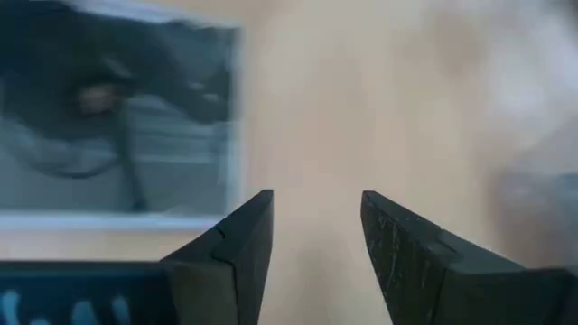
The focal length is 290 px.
The spot at 308,40 is at a depth of 20.5 cm.
In this image, the depth of the spot at 517,74 is roughly 25.5 cm.
Measured from the camera, the spot at 352,66 sits behind the spot at 247,243 by 13.2 cm.
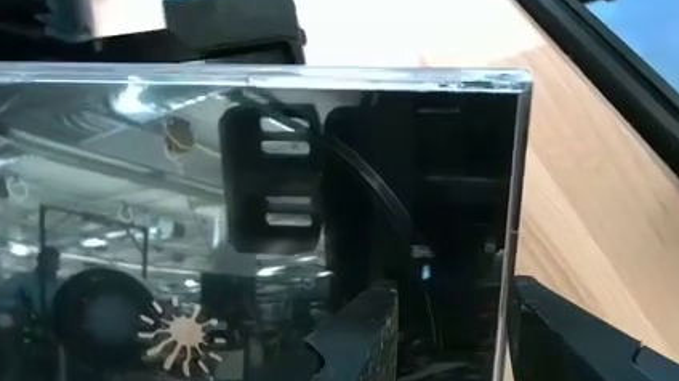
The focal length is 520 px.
The spot at 578,170 is at a depth of 23.1 cm.
In this image, the depth of the spot at 212,162 is roughly 11.9 cm.
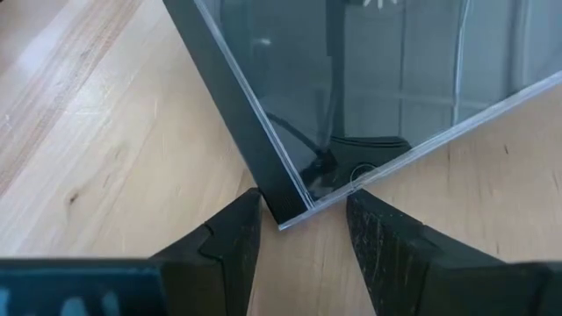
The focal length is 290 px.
The spot at 269,205 is at a depth of 10.2 cm.
In this image, the depth of the spot at 509,238 is roughly 9.6 cm.
